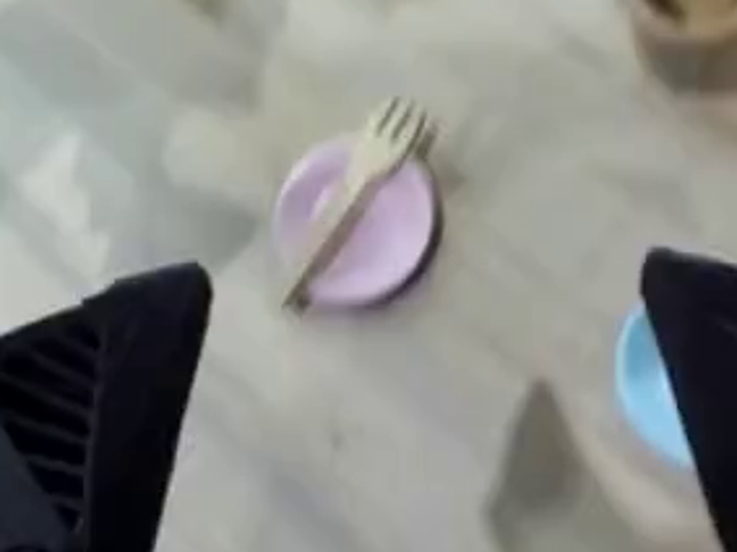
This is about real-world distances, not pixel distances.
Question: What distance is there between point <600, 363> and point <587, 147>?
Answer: 9.5 cm

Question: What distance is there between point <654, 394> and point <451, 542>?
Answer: 10.6 cm

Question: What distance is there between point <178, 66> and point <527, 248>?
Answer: 21.5 cm

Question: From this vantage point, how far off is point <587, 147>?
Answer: 41.6 cm

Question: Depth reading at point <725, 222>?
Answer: 38.9 cm

